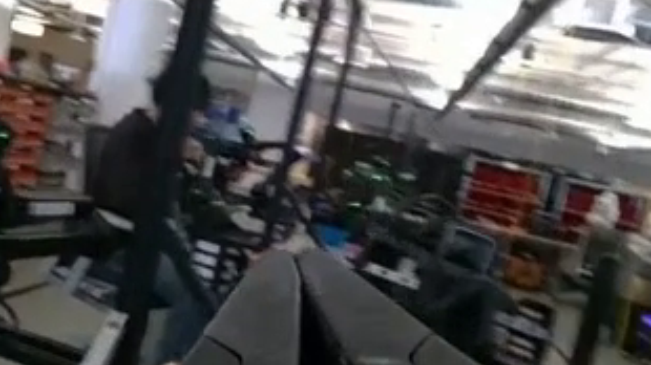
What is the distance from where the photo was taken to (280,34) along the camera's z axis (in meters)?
5.218

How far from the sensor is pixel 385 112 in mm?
5271

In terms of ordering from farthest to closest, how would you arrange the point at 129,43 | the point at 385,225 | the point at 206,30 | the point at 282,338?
the point at 129,43, the point at 206,30, the point at 385,225, the point at 282,338

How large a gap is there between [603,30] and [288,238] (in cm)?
336.6

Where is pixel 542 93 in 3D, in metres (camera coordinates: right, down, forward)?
(1.563, -0.659, 5.294)

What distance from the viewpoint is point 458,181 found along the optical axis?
207.69 inches

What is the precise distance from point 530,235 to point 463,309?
15.845ft

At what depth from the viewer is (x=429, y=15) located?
204.84 inches

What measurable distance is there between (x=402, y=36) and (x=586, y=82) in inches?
54.01

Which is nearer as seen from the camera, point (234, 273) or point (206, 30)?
point (206, 30)

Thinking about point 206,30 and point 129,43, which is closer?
point 206,30

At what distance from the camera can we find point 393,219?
712 mm

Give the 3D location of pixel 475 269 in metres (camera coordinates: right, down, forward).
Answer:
(0.136, 0.081, 0.666)

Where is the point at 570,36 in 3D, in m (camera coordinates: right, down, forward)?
(1.731, -1.056, 5.216)

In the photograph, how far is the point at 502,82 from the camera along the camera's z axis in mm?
5283

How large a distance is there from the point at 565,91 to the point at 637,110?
51.5cm

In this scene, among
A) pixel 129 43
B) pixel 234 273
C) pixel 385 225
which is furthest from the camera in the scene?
pixel 129 43

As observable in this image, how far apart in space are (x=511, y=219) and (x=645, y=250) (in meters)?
0.952

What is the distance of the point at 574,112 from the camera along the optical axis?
17.393 feet

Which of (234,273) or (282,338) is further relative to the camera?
(234,273)

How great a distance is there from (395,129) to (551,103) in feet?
3.707

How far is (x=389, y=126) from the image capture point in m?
5.279

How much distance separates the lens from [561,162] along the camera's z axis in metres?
5.300
